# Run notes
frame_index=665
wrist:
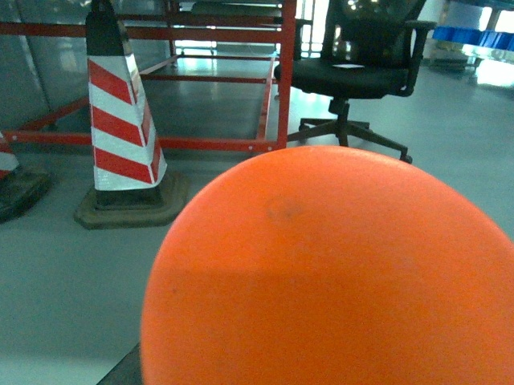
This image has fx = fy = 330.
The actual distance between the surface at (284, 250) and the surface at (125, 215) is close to 44 in.
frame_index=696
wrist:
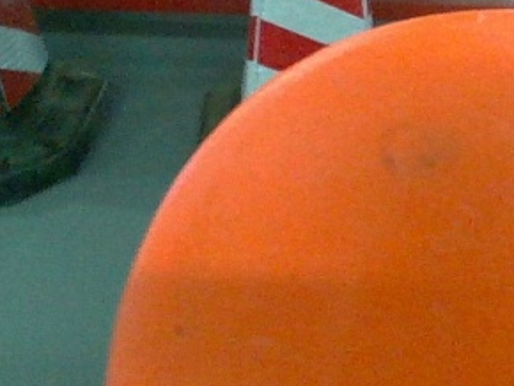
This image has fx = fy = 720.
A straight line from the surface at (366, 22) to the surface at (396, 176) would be 38 in long.
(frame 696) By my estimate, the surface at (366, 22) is 40 in from the camera.
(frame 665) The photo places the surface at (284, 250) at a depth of 3 in.
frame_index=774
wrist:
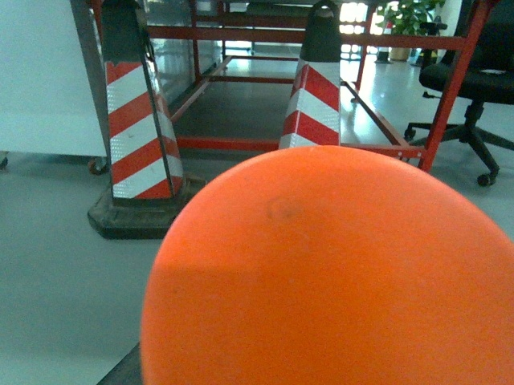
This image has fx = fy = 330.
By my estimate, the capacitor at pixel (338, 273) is 3 in from the camera.
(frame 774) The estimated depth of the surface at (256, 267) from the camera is 3 in.
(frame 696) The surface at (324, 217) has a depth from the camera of 3 in.
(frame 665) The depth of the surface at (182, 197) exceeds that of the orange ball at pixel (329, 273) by 45 in.
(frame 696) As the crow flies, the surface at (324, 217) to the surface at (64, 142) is 44 in.
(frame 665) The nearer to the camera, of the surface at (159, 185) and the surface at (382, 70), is the surface at (159, 185).
